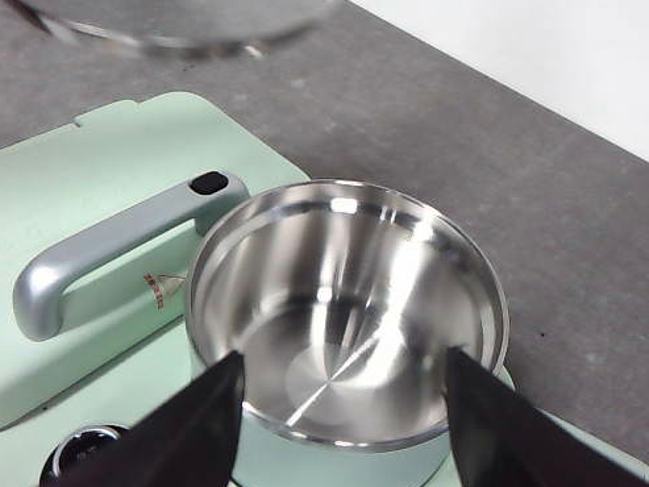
**What depth would a depth sensor at the camera report for pixel (378, 45)?**
Roughly 73.6 cm from the viewpoint.

**What's the distance from my viewpoint to pixel (267, 138)?**
Approximately 58.7 cm.

**which of pixel (103, 333) and pixel (536, 28) does the camera see from farther away**
Pixel (536, 28) is further.

**Say the depth of pixel (648, 124).**
Maybe 61.3 cm.

**what is distance of pixel (356, 225) to the camera**
I'd say 34.7 cm.

**From pixel (103, 333), how far is pixel (648, 124)?**
Best guess: 56.8 cm.

